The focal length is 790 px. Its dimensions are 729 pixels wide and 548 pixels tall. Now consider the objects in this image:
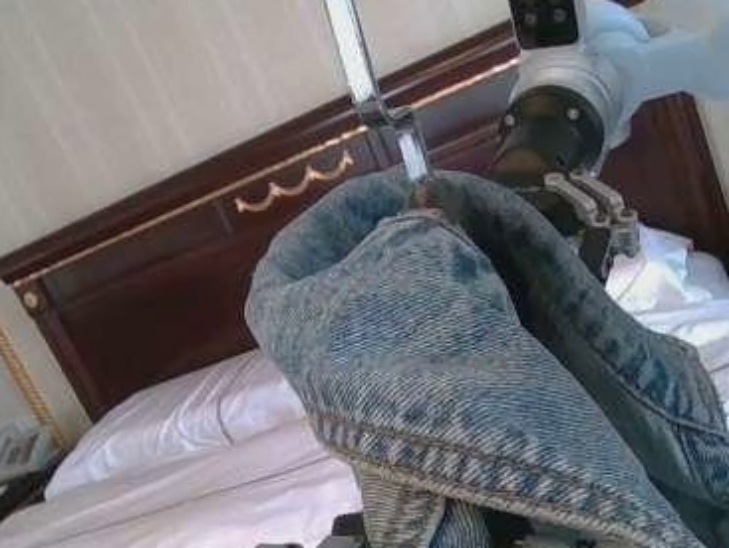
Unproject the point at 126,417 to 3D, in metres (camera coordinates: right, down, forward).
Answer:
(-0.631, 0.383, 2.064)

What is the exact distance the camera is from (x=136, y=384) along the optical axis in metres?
2.36

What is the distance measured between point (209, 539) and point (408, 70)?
1.21 m

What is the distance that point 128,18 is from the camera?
2.09 m

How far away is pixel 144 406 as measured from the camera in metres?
2.10

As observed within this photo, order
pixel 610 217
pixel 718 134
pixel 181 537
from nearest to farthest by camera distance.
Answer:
pixel 610 217
pixel 181 537
pixel 718 134

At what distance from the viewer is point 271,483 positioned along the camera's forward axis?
1.23 metres

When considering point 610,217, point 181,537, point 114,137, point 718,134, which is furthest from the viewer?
point 114,137

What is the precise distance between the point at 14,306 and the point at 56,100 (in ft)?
2.16

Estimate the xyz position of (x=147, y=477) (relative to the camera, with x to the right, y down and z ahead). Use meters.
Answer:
(-0.416, 0.393, 1.486)

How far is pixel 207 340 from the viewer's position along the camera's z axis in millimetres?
2256

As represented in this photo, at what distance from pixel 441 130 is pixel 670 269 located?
0.67 meters

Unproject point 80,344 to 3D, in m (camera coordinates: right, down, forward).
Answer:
(-0.854, 0.215, 2.365)

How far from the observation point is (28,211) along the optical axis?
231.6 cm

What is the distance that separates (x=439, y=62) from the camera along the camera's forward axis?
188.7cm

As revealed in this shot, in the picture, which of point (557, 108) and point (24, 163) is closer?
point (557, 108)

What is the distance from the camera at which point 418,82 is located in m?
1.91

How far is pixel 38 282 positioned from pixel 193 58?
81.7cm

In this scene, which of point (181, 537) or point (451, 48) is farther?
point (451, 48)

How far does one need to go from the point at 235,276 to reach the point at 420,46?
30.60 inches

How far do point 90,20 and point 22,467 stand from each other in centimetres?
126.6

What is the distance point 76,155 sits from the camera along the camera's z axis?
223.0 centimetres

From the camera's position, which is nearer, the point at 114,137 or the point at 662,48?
the point at 662,48
